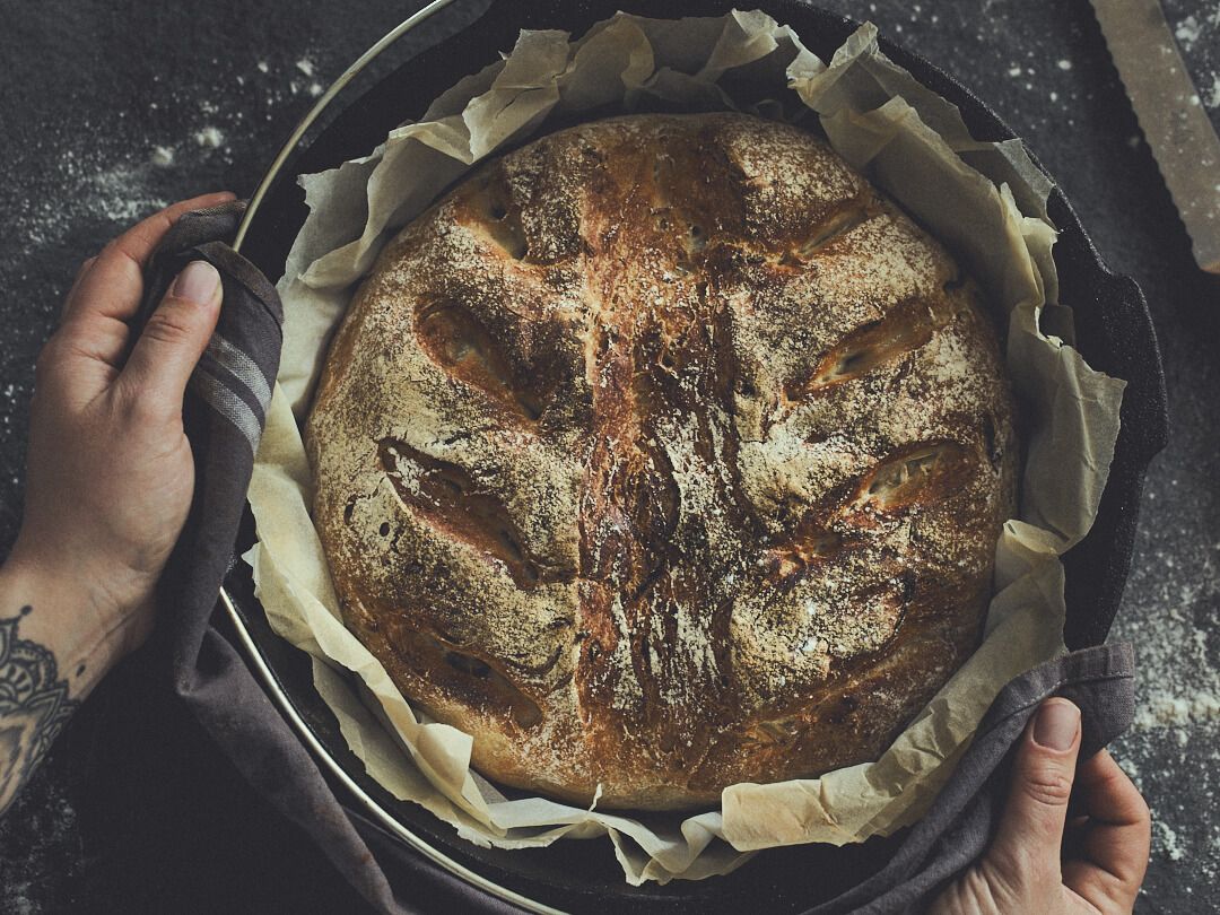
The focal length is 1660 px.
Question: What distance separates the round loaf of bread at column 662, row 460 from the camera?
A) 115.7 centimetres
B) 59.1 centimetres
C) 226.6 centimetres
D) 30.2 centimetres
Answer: B) 59.1 centimetres

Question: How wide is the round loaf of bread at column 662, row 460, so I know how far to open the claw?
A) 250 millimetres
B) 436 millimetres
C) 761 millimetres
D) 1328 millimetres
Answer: A) 250 millimetres

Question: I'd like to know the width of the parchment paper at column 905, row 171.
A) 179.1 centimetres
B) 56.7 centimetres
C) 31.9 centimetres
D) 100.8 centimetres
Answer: C) 31.9 centimetres

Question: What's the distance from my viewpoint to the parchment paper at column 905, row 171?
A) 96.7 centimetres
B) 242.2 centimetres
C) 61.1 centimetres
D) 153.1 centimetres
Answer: C) 61.1 centimetres

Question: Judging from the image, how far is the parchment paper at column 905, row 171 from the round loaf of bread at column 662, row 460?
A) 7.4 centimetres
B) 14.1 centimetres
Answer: B) 14.1 centimetres

